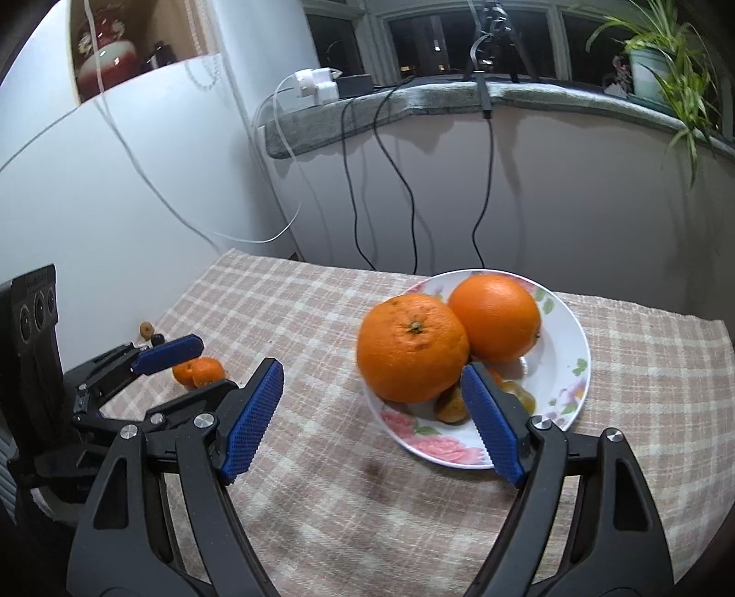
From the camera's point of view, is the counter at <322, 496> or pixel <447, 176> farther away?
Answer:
pixel <447, 176>
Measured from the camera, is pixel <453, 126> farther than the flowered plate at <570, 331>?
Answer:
Yes.
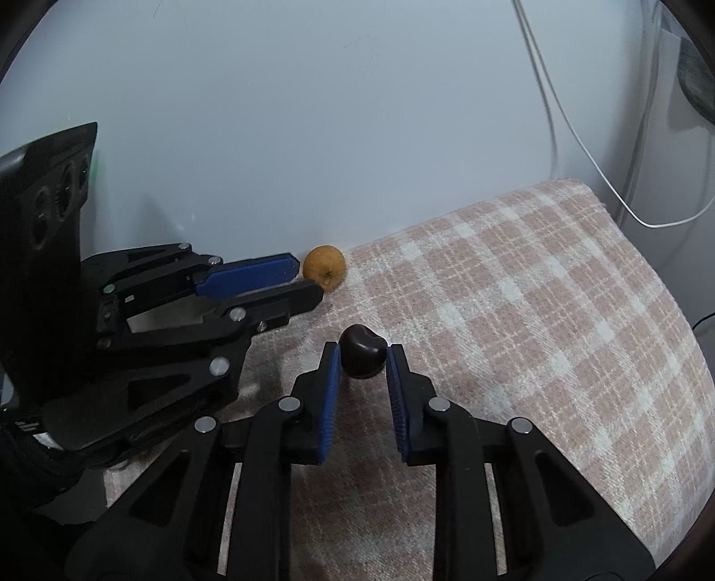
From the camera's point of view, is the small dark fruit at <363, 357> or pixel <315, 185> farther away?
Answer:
pixel <315, 185>
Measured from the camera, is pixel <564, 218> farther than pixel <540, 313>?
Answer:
Yes.
